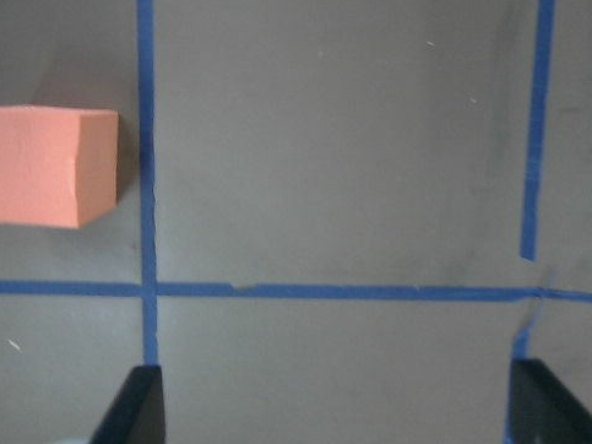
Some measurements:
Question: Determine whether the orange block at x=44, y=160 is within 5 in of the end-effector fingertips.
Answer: No.

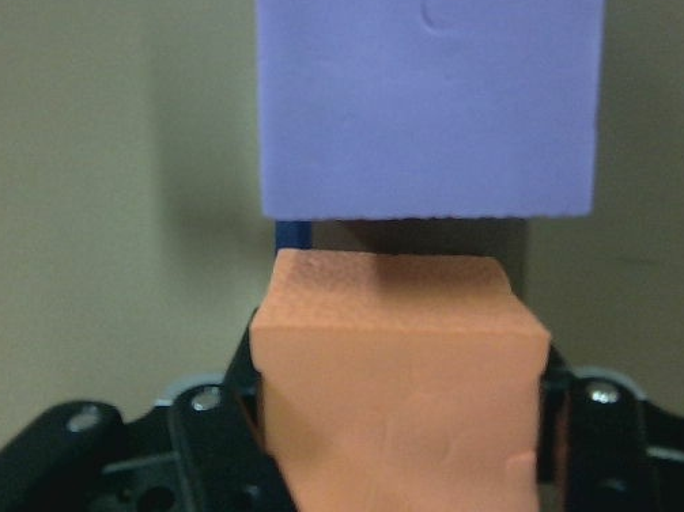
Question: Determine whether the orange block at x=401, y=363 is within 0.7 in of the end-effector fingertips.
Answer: No.

